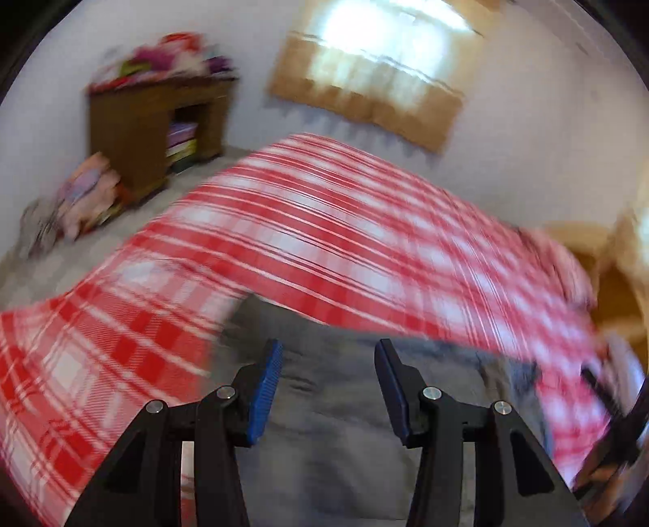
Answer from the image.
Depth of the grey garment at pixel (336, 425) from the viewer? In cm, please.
The depth is 21 centimetres.
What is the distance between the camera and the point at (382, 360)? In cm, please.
Around 10 centimetres.
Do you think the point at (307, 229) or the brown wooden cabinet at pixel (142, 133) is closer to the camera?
The point at (307, 229) sits closer.
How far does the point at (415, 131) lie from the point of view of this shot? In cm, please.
The camera is 158 centimetres from the point at (415, 131).
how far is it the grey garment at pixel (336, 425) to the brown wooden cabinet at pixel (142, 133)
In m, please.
Estimated: 1.50 metres.
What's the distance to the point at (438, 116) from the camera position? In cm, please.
It's about 146 centimetres away.
